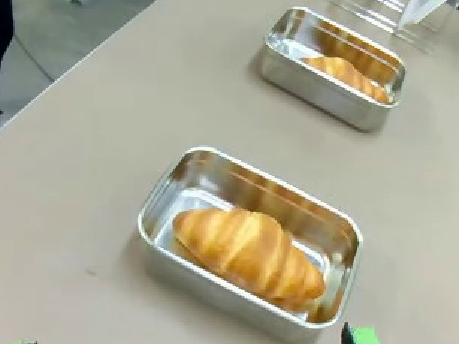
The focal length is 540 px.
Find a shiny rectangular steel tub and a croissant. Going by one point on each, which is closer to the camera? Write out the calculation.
Shiny rectangular steel tub: at (205, 180), depth ≈ 50.7 cm
Croissant: at (238, 244), depth ≈ 45.7 cm
Depths: 45.7 < 50.7
Answer: croissant
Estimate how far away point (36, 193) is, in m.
0.495
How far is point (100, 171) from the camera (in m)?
0.527
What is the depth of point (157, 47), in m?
0.666
